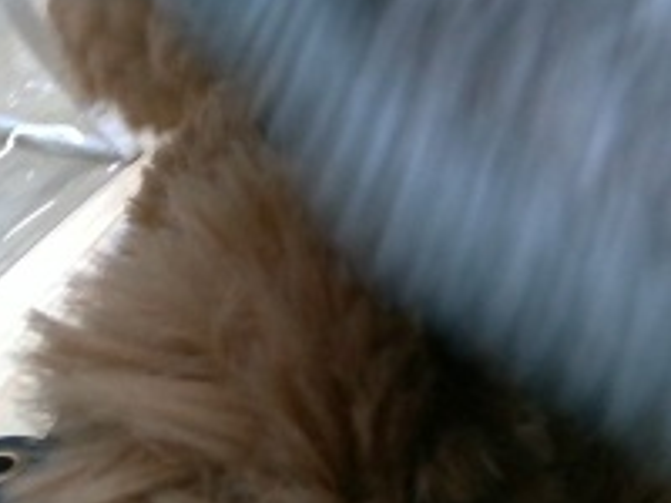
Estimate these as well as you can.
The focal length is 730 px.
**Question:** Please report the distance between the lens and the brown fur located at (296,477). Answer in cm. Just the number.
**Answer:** 5.9

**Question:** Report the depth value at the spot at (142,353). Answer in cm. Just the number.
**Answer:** 6.8

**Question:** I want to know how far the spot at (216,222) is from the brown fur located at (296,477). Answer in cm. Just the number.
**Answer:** 2.8

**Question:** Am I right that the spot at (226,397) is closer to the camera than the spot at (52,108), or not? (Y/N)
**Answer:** Y

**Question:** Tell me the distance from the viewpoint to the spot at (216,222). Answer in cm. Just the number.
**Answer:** 7.4

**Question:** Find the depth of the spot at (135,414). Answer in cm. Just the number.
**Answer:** 6.4

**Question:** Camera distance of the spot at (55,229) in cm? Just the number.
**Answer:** 30.3

